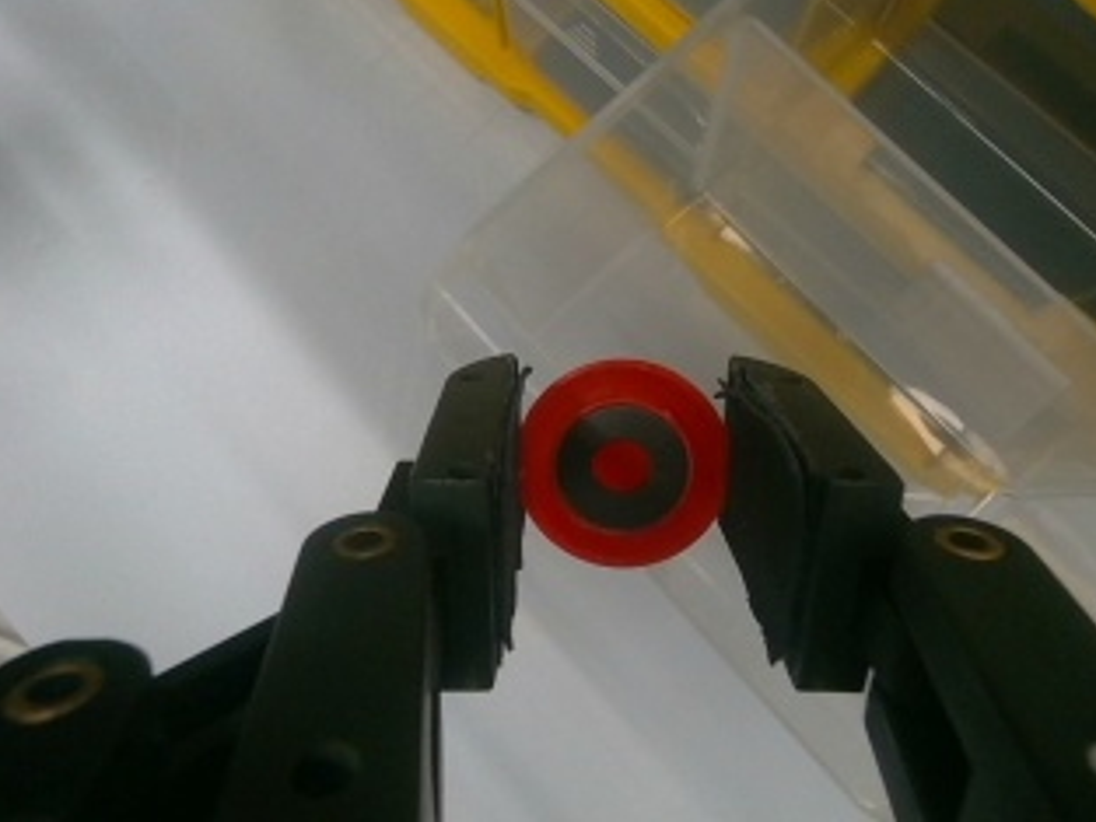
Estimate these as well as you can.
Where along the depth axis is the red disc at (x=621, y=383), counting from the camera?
89 millimeters.
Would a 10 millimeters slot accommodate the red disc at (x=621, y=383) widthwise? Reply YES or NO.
NO.
